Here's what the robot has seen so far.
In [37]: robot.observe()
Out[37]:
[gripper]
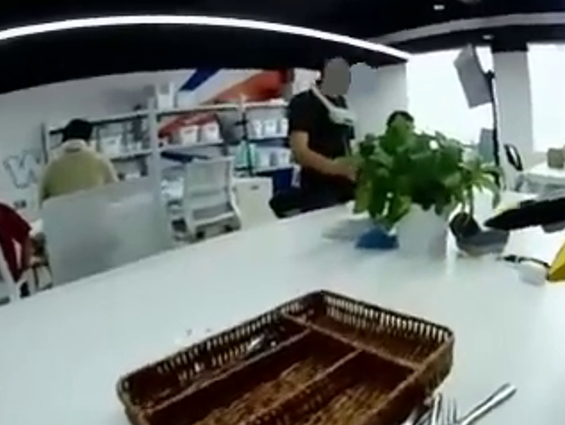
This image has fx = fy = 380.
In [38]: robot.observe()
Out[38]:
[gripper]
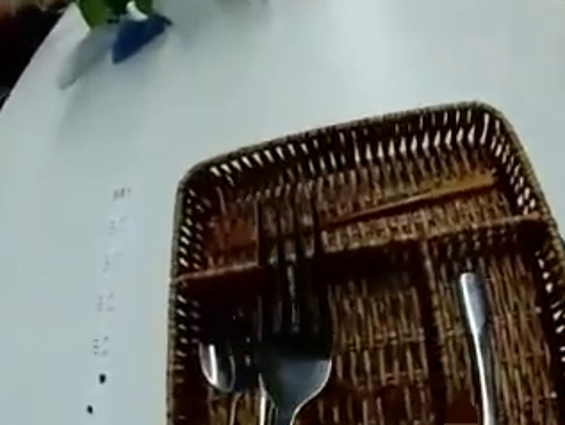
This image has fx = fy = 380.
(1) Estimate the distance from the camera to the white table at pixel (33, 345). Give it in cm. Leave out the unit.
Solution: 33.5
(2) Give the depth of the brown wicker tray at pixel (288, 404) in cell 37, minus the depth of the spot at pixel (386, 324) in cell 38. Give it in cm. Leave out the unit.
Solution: 11.6
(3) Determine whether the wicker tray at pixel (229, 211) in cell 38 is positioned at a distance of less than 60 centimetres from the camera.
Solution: yes
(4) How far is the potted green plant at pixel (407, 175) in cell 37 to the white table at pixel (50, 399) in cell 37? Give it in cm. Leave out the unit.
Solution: 80.5
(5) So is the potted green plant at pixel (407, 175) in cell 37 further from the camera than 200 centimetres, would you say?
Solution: no
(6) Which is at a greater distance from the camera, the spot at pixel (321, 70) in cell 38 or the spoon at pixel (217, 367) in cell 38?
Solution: spot at pixel (321, 70) in cell 38
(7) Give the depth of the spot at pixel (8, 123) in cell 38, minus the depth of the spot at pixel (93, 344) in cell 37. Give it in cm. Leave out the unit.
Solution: 9.8
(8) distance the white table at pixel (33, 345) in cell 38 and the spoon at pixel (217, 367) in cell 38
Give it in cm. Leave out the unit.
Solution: 25.9
